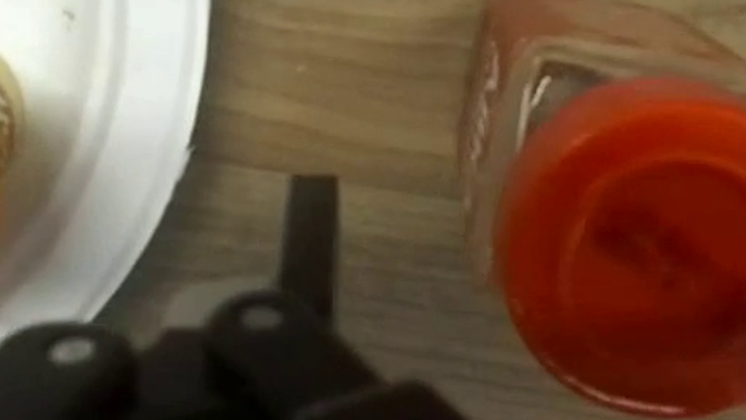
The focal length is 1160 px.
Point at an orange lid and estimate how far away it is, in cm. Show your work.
Position in the image: (669, 215)
Edge pixels: (601, 400), (734, 100)
Size in pixels = sqrt((734 - 601)^2 + (400 - 100)^2) = 328 px
Physical size ≈ 3.8 cm
Distance from the camera = focal length * physical size / size in pixels = 1160 * 3.8 / 328 = 13.4 cm
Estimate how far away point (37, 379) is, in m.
0.108
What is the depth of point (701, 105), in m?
0.126
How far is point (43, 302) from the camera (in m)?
0.239
